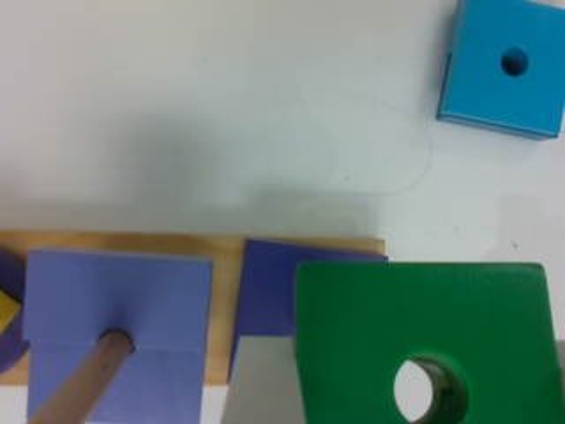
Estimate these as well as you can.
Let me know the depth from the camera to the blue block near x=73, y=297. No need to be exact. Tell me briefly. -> 23cm, roughly.
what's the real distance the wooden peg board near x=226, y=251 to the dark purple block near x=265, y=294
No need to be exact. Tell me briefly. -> About 3cm.
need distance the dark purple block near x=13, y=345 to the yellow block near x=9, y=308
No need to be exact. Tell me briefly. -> About 2cm apart.
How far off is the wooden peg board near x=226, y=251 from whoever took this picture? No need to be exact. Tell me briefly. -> I'd estimate 31cm.
